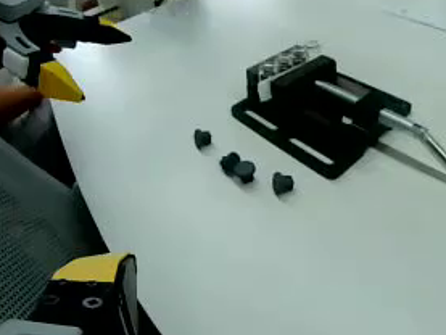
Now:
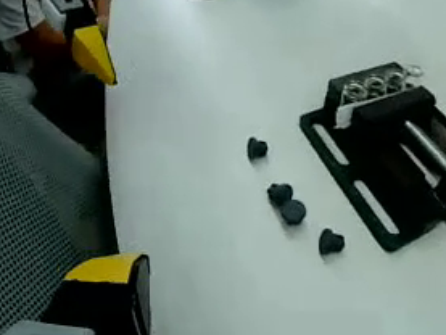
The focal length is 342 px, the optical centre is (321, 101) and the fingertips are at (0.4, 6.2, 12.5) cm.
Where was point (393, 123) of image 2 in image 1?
[306, 85]
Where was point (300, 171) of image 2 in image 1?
[242, 144]
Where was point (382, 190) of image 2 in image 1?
[312, 138]
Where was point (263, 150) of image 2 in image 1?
[207, 139]
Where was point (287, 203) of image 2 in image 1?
[238, 165]
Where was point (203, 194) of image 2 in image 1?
[166, 183]
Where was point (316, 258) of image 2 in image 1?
[273, 199]
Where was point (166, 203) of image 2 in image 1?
[137, 199]
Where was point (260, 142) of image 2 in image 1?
[203, 132]
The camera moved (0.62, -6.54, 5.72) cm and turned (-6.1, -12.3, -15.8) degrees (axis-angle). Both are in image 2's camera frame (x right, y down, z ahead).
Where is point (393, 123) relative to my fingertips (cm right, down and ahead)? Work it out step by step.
Same point in image 1: (306, 85)
Lens distortion: small
Without the rotation = (306, 85) rotated by (6.1, 12.3, 15.8) degrees = (390, 55)
Parallax in y = 55 − 123 = -68 px
Pixels from centre = 55 − 101 = -46 px
Depth = (focal length × move down − pixels from centre × move ahead) / parallax = (342 × (-6.54) − (-46) × 5.72) / (-68) = (-2236.68 − (-263.12)) / (-68) = -1973.56 / (-68) = 29.0 cm
Right of the camera ≈ 6.3 cm
Down from the camera ≈ 1.9 cm
Offset = (right, down, depth) − fingertips = (6.3, 1.9, 29.0) − (0.4, 6.2, 12.5) = (5.9, -4.3, 16.5) cm
Between the fingers? no
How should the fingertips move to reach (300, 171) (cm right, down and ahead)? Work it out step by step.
Same point in image 1: (242, 144)
Lens distortion: small
Without the rotation = (242, 144) rotated by (6.1, 12.3, 15.8) degrees = (313, 95)
Parallax in y = 95 − 171 = -76 px
Pixels from centre = 95 − 101 = -6 px
Depth = (focal length × move down − pixels from centre × move ahead) / parallax = (342 × (-6.54) − (-6) × 5.72) / (-76) = (-2236.68 − (-34.32)) / (-76) = -2202.36 / (-76) = 29.0 cm
Right of the camera = (x − centre x) × depth / focal length = (300 − 321) × 29.0 / 342 = -1.8 cm
Down from the camera = (y − centre y) × depth / focal length = (171 − 101) × 29.0 / 342 = 5.9 cm
Offset = (right, down, depth) − fingertips = (-1.8, 5.9, 29.0) − (0.4, 6.2, 12.5) = (-2.2, -0.3, 16.5) cm
Between the fingers? no
